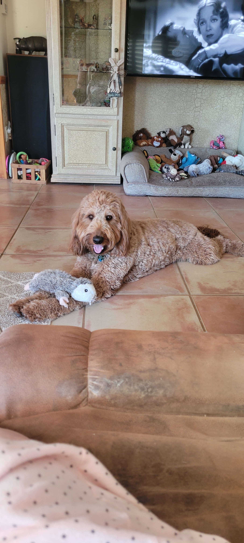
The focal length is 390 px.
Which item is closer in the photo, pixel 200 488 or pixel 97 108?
pixel 200 488

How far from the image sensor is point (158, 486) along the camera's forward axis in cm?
77

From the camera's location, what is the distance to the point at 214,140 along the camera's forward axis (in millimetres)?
4992

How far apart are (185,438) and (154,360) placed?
0.64ft

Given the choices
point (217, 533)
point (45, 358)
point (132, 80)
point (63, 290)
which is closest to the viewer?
point (217, 533)

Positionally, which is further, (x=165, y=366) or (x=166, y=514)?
(x=165, y=366)

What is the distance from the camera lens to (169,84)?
15.3ft

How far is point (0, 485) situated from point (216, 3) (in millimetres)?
4734

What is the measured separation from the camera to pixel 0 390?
878 mm

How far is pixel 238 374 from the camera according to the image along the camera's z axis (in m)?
0.98

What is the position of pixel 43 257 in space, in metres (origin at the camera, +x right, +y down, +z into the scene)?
(-0.53, -0.09, 2.64)

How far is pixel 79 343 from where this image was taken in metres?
1.03

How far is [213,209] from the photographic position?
3.82 meters

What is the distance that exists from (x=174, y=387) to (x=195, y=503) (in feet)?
0.84

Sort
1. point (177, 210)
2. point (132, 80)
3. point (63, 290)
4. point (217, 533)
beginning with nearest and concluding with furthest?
point (217, 533)
point (63, 290)
point (177, 210)
point (132, 80)

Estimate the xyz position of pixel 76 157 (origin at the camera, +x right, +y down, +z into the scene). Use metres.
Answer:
(-0.49, -1.23, 4.25)

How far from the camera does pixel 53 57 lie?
3.86 m

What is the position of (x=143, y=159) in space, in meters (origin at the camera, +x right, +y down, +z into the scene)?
(0.23, -1.20, 4.23)

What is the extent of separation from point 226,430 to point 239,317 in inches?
48.6

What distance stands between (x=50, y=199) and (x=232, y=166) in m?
2.18

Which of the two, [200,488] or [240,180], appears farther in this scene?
[240,180]

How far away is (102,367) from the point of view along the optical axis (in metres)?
0.97

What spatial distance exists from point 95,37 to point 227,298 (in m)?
3.08
